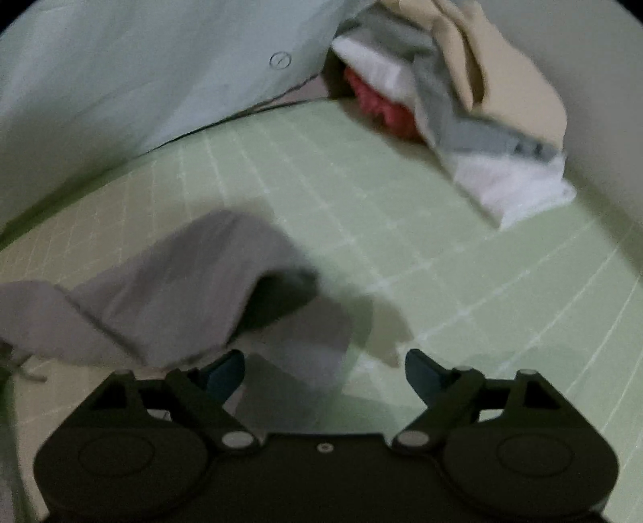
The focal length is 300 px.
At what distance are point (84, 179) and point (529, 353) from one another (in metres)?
0.52

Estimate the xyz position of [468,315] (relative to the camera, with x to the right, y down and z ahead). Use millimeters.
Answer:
(94, 23, 182)

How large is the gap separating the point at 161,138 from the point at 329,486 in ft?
1.41

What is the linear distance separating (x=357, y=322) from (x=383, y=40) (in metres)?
0.33

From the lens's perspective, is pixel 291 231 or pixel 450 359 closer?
pixel 450 359

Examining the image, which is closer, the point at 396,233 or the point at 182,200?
the point at 396,233

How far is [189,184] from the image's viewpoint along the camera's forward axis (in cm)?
28.2

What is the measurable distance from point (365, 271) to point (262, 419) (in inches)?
4.60

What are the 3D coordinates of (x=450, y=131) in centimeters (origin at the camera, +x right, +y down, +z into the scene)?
(11.2, -13.2, 23.1)

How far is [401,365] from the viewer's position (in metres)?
0.16

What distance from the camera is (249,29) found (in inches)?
10.26

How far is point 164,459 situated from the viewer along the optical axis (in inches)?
1.77

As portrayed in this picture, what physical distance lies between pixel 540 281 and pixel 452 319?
94 mm

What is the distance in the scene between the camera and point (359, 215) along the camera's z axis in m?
0.24

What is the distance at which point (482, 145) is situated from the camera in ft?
0.76

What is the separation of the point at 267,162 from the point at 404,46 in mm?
202

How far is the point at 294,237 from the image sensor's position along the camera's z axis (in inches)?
8.96

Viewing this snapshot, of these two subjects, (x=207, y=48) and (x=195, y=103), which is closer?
(x=207, y=48)

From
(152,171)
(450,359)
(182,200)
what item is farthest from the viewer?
(152,171)

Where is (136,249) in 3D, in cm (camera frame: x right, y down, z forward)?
(-16.5, -2.7, 22.8)

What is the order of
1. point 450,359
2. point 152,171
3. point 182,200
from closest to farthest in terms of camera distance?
1. point 450,359
2. point 182,200
3. point 152,171

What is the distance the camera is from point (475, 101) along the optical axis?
7.94 inches

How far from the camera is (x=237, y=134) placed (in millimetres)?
348
